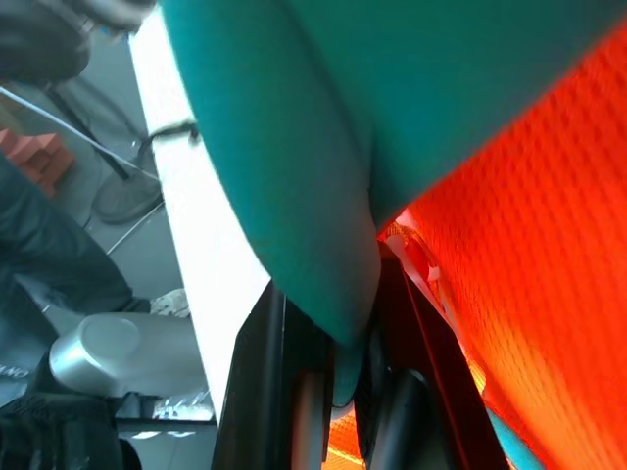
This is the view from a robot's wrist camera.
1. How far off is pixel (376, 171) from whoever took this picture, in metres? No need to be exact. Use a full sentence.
In camera coordinates, pixel (376, 171) has a depth of 0.07m.
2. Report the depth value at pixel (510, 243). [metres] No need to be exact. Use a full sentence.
In camera coordinates, pixel (510, 243) has a depth of 0.12m.
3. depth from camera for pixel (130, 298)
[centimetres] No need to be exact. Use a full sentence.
The distance between the lens and pixel (130, 298) is 104cm.
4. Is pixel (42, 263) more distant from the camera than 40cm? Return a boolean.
True
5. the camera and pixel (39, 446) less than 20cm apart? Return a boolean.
False
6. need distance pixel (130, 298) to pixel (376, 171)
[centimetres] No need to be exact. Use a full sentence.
The distance of pixel (130, 298) from pixel (376, 171) is about 111cm.
